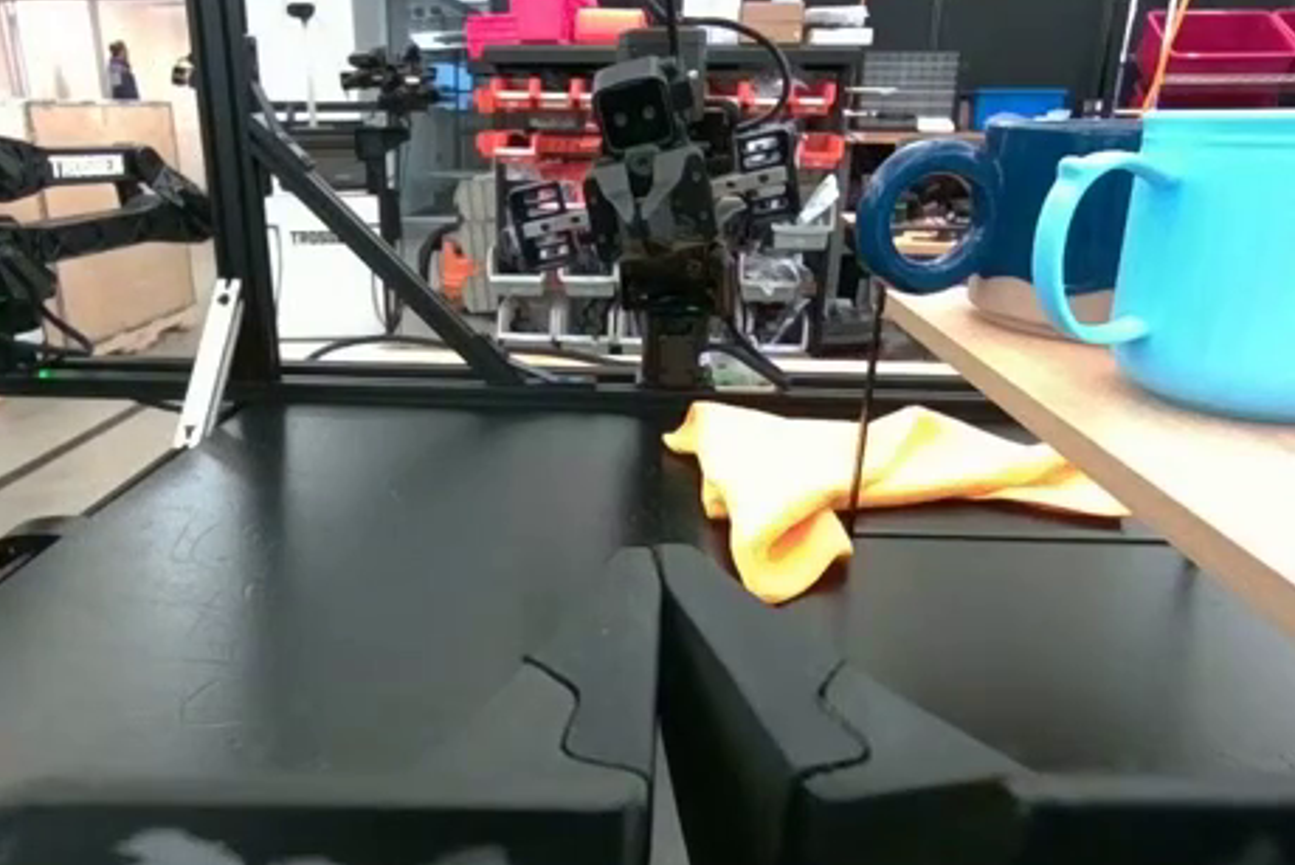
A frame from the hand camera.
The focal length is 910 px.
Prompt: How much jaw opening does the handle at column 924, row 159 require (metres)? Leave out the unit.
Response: 0.058

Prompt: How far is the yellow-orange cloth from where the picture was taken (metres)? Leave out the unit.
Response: 0.581

